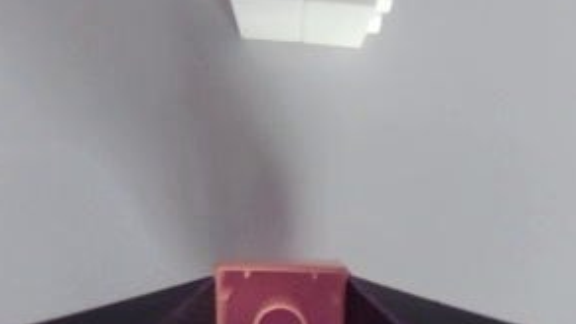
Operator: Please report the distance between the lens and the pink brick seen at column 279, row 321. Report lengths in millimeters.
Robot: The camera is 100 mm from the pink brick seen at column 279, row 321.
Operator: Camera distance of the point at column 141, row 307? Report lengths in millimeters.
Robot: The depth is 75 mm.
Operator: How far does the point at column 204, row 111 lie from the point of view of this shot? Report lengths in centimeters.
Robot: Estimated at 13.8 cm.
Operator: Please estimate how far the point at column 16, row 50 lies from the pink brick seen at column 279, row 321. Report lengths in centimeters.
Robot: Approximately 13.3 cm.
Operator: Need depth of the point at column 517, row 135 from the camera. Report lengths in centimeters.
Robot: Its depth is about 13.6 cm.
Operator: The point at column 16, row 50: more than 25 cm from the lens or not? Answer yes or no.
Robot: no
